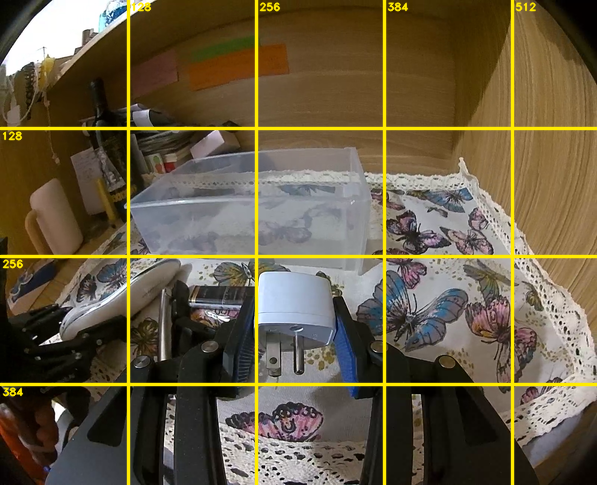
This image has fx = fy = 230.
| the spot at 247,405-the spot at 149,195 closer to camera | the spot at 247,405 |
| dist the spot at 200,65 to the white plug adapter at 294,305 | 19.4 inches |
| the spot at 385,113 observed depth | 13.6 inches |
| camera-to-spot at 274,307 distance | 3.9 inches |
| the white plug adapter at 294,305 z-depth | 3.9 inches |
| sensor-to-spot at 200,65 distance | 13.0 inches |
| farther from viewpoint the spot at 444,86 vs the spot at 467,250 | the spot at 444,86 |
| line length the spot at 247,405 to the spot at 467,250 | 10.5 inches |
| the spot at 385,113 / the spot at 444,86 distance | 5.6 inches |
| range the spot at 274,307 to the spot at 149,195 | 9.6 inches |
